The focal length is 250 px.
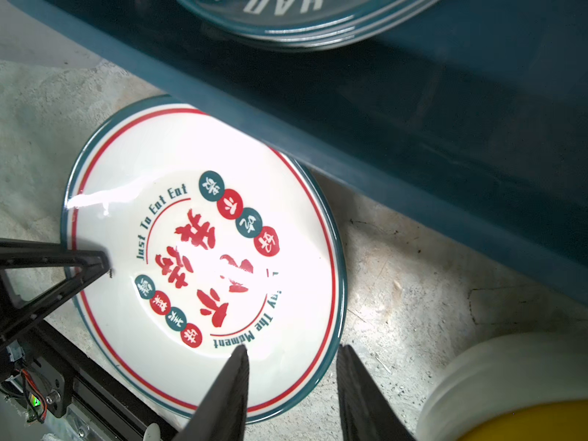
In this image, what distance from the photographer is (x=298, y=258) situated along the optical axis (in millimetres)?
146

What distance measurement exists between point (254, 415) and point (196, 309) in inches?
3.04

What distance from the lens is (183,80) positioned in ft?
0.256

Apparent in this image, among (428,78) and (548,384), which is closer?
(548,384)

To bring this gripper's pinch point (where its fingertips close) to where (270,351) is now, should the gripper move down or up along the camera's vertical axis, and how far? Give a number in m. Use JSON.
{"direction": "down", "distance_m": 0.032}

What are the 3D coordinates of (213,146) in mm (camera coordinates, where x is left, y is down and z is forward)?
(47, -41, 145)

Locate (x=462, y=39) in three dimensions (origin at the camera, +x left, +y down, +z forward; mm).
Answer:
(-73, -74, 108)

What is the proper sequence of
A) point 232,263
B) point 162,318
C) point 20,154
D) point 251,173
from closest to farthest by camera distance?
point 251,173
point 232,263
point 162,318
point 20,154

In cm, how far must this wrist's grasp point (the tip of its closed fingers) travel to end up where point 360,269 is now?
6.9

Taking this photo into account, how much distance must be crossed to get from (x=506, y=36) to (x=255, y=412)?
23.2cm

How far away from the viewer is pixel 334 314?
140 mm

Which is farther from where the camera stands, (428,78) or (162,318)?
(162,318)

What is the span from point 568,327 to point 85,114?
332mm

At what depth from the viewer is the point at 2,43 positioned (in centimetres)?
12.8

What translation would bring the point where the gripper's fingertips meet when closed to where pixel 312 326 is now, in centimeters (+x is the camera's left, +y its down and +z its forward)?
(-1.3, 0.9, 5.3)

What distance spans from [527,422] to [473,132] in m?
0.101

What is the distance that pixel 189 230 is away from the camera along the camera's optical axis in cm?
17.1

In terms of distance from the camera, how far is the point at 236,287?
168mm

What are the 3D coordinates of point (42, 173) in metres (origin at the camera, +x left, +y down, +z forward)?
(0.235, -0.041, 0.227)

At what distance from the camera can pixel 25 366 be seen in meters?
0.277

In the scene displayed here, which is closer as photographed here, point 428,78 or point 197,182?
point 428,78

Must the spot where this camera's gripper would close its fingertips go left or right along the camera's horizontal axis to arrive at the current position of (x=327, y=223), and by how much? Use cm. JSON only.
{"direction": "right", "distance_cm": 2.0}

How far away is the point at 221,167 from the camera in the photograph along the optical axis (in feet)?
0.491

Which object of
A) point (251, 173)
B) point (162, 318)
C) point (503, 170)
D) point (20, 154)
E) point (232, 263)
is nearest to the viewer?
point (503, 170)

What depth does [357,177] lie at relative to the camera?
0.067 metres

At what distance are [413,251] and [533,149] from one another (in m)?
0.065

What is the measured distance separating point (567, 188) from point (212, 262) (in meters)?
0.188
